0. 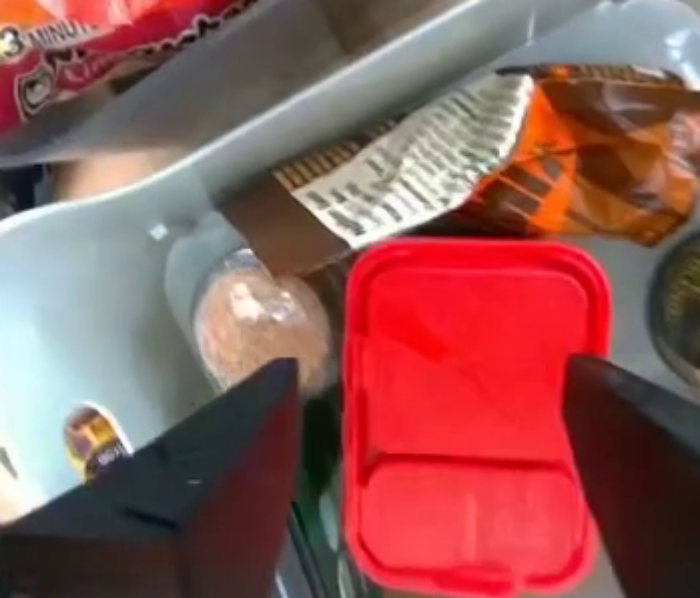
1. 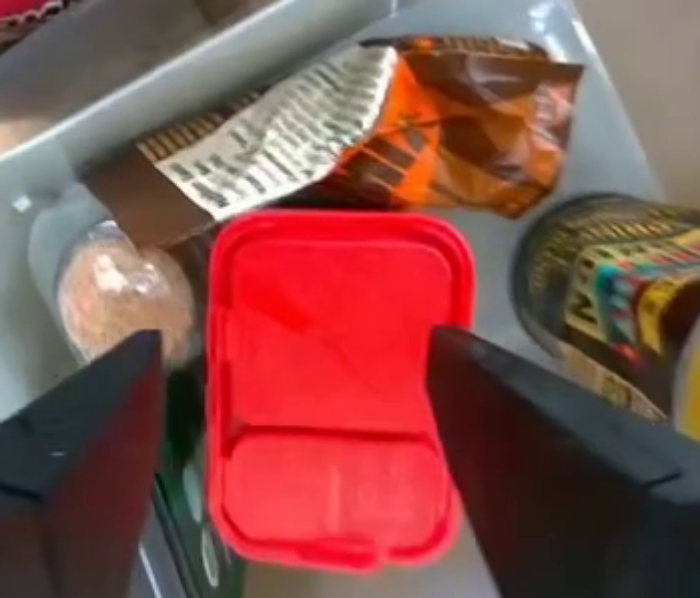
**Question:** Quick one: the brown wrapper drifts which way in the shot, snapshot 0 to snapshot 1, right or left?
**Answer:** left

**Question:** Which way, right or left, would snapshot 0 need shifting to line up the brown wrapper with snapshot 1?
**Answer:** left

